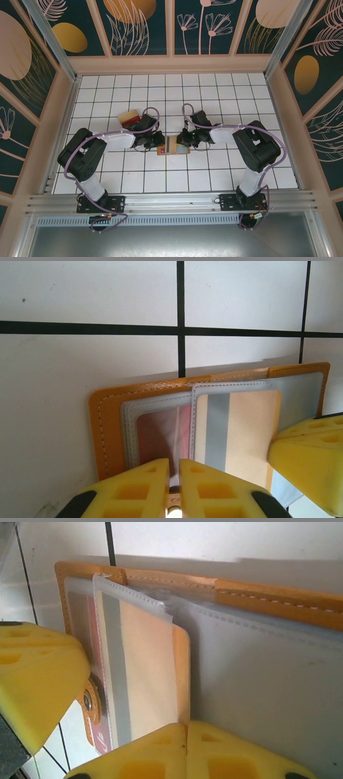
To line up with the tan card at (144, 660), the gripper must shift left.
The along-axis distance from the fingertips to the tan card at (144, 660) works out to 2 centimeters.
